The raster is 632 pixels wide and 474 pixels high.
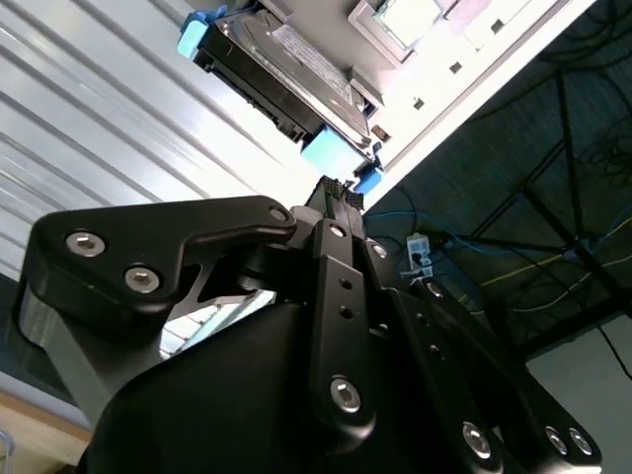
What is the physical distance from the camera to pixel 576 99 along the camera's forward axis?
3.485 ft

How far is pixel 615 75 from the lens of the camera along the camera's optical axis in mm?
1029

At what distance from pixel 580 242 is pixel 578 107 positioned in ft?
1.333

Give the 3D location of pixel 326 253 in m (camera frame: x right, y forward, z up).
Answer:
(0.003, 0.106, -0.005)

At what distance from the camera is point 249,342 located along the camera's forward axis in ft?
0.246

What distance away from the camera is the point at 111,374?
2.56 inches

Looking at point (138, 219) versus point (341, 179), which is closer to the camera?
point (138, 219)

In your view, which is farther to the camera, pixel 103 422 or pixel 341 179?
pixel 341 179

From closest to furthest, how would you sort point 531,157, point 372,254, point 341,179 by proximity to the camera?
point 372,254, point 341,179, point 531,157

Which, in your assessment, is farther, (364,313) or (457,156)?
(457,156)

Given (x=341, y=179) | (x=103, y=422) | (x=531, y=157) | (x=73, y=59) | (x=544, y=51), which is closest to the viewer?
(x=103, y=422)

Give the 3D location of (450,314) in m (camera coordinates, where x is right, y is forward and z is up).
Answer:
(0.039, 0.110, -0.022)

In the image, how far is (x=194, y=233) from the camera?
89mm

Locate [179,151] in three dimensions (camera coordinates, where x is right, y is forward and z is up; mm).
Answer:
(-128, 368, 79)

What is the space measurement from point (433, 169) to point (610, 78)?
0.507m

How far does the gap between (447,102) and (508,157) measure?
95.6 centimetres

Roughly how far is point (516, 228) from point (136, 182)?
121.4cm

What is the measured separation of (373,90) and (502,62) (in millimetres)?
106

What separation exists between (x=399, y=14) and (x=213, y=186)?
0.222 meters

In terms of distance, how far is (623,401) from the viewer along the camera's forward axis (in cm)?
124.4

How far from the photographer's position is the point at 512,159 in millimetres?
1161

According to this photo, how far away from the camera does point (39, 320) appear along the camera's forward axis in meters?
0.073

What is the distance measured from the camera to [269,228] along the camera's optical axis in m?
0.106
